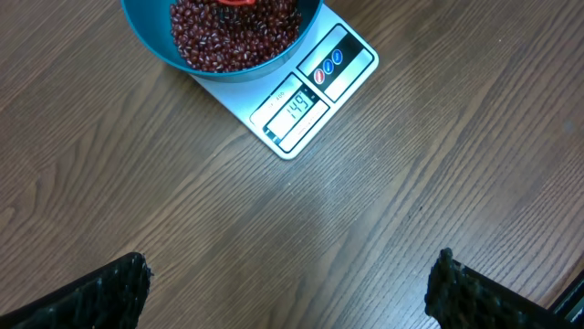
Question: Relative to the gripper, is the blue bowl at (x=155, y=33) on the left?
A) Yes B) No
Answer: A

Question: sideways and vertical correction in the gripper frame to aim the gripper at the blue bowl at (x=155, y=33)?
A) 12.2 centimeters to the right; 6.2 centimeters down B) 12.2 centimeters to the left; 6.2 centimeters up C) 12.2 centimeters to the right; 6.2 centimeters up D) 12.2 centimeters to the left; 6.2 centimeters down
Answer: B

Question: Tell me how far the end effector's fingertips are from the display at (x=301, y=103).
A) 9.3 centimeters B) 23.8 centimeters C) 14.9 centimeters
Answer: B

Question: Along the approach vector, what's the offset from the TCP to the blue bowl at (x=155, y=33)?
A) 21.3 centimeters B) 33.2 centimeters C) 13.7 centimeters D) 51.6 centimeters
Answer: A

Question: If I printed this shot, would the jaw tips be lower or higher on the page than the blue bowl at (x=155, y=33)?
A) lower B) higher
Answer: A

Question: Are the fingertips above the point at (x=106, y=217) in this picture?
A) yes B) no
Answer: B

